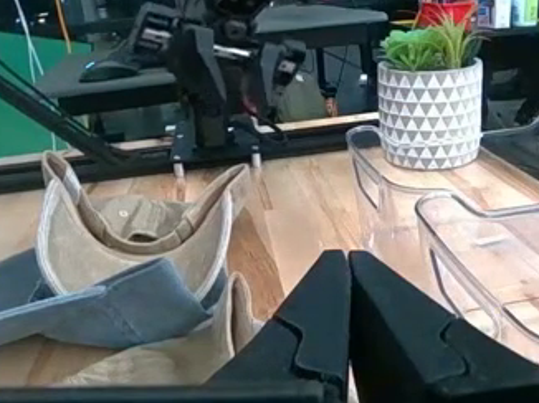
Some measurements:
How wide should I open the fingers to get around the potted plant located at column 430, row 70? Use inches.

That'd be about 4.8 inches.

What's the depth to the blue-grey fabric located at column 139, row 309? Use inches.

Roughly 13.8 inches from the viewpoint.

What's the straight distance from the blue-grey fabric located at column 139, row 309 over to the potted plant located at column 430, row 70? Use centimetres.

It's about 46.9 centimetres.

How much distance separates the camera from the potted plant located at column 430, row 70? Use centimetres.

Estimated at 66.6 centimetres.

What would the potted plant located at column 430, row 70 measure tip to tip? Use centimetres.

I'd say 17.8 centimetres.

